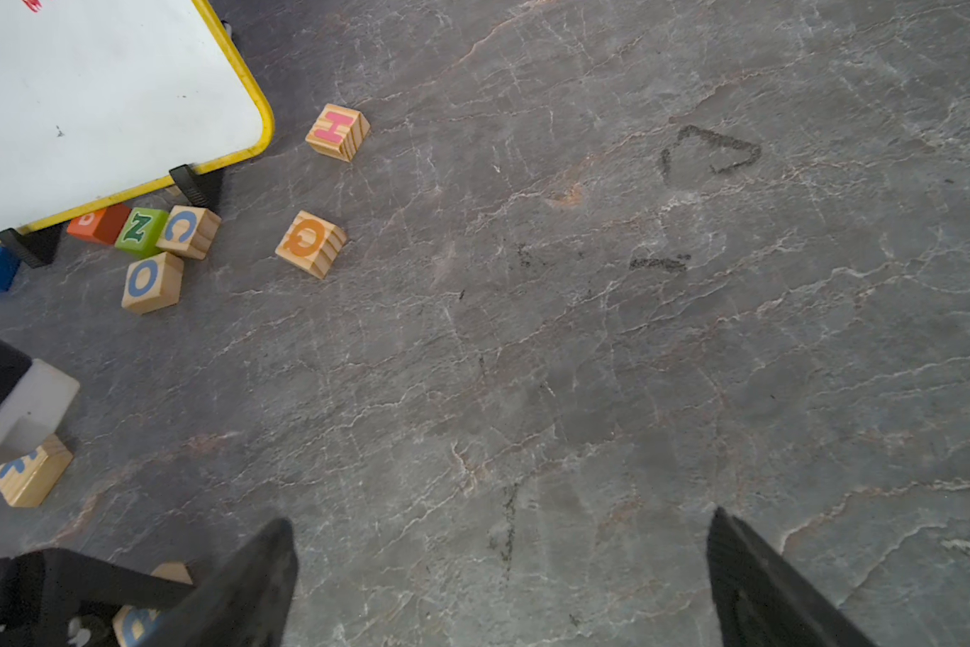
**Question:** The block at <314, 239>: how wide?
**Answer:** The block at <314, 239>: about 0.032 m.

